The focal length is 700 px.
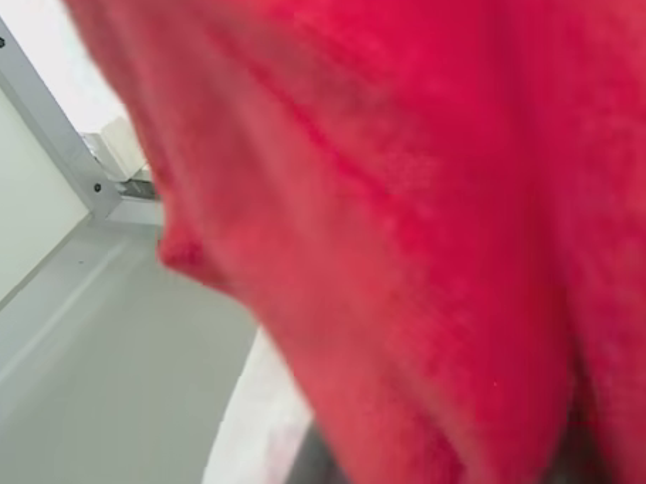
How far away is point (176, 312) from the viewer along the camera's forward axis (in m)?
0.960

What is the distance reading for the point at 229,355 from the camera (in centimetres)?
86.7

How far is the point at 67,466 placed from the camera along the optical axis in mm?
850

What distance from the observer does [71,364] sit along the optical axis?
97.1cm

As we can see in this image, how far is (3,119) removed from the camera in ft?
3.108

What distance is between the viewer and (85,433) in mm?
873

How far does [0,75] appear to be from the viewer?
921 millimetres

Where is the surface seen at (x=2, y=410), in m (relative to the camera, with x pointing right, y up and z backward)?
(-0.388, -0.207, -0.959)

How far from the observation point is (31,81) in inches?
37.05

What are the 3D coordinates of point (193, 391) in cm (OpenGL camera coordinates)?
(-14.3, -16.9, -84.8)

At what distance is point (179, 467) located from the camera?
0.781 meters
